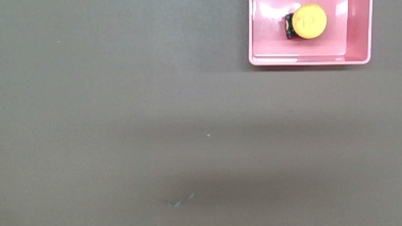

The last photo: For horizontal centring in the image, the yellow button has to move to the left.
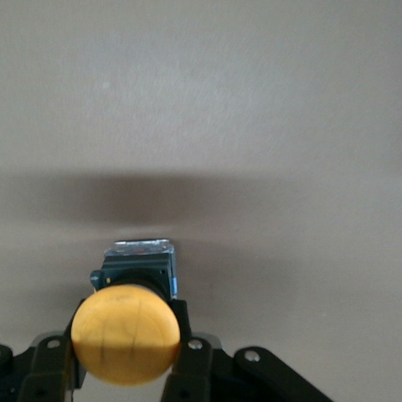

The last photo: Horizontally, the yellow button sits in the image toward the left.
